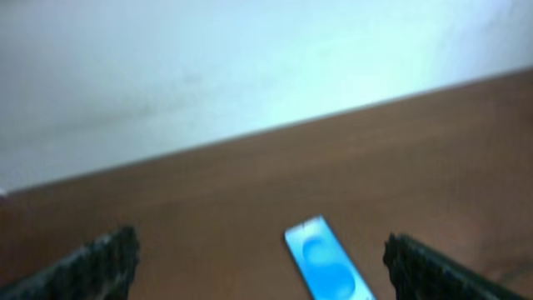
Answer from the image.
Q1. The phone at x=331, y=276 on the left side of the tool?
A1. No

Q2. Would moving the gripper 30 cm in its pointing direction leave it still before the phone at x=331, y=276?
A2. No

